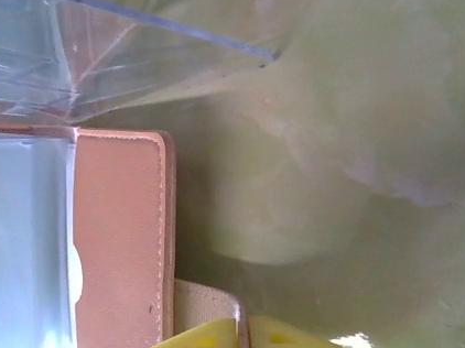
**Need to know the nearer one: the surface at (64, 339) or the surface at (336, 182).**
the surface at (336, 182)

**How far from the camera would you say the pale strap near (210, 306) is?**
12.1 cm

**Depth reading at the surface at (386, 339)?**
9.6 cm

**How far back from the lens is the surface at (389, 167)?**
9.4 cm

